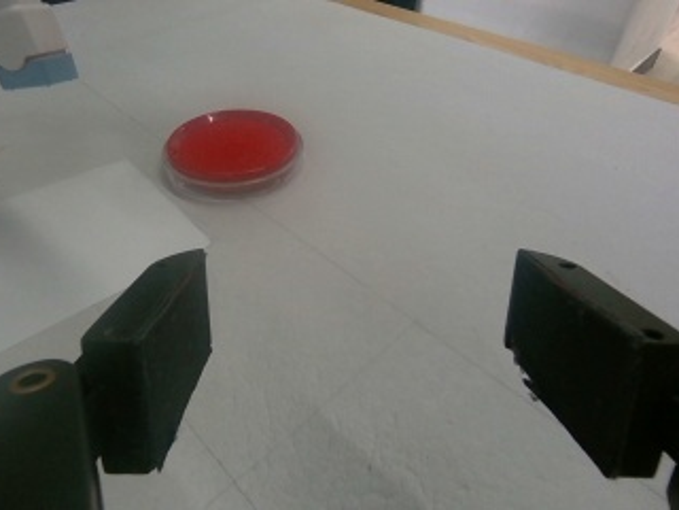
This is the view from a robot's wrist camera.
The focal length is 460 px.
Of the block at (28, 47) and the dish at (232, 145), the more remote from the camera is the dish.
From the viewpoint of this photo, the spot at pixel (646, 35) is 1637mm away.
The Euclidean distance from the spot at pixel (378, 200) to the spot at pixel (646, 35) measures 1881mm.
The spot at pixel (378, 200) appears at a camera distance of 249mm.
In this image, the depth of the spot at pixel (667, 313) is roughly 198mm.
